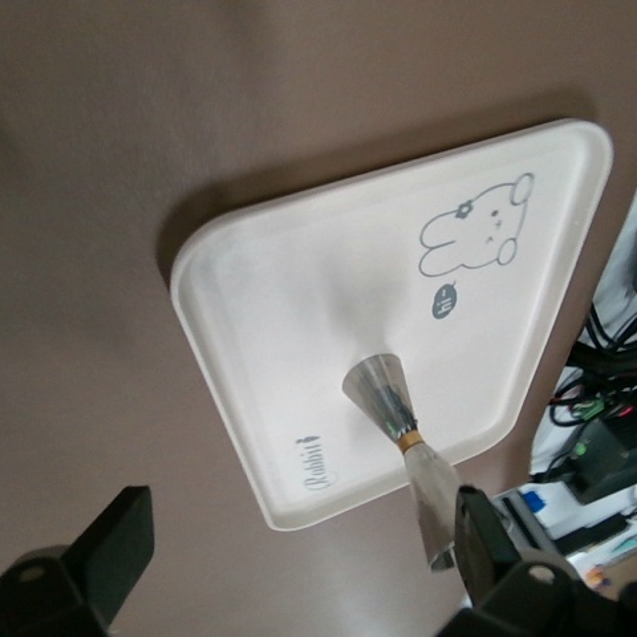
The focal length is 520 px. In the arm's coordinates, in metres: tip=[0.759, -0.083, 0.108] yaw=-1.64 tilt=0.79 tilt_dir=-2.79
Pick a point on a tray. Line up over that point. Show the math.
Tray: pixel (266, 291)
Spot straight below the gripper: (221, 307)
Gap right in the picture ≈ 0.022 m
Gap up in the picture ≈ 0.002 m
Picture right, in the arm's axes = (cos(yaw), sin(yaw)) = (cos(-1.64), sin(-1.64)) = (-0.069, -0.998)
Picture up, in the arm's axes = (-sin(yaw), cos(yaw)) = (0.998, -0.069)
Move = gap right * picture right + gap up * picture up = 0.022 * (-0.069, -0.998) + 0.002 * (0.998, -0.069) = (0.000, -0.022) m
New position = tip + move = (0.759, -0.083) + (0.000, -0.022) = (0.759, -0.105) m
Length of the move = sqrt(0.000^2 + (-0.022)^2) = 0.022 m
Lined up to begin with (within 0.02 m)? 0.022 >= 0.02, so no
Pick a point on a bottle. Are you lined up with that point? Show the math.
Bottle: pixel (402, 431)
Spot straight below the gripper: (221, 307)
Gap right in the picture ≈ 0.076 m
Gap up in the picture ≈ -0.087 m
Picture right, in the arm's axes = (cos(yaw), sin(yaw)) = (cos(-1.64), sin(-1.64)) = (-0.069, -0.998)
Picture up, in the arm's axes = (-sin(yaw), cos(yaw)) = (0.998, -0.069)
Move = gap right * picture right + gap up * picture up = 0.076 * (-0.069, -0.998) + (-0.087) * (0.998, -0.069) = (-0.092, -0.070) m
New position = tip + move = (0.759, -0.083) + (-0.092, -0.070) = (0.667, -0.153) m
Length of the move = sqrt((-0.092)^2 + (-0.070)^2) = 0.116 m
Lined up (within 0.02 m)? 0.116 >= 0.02, so no
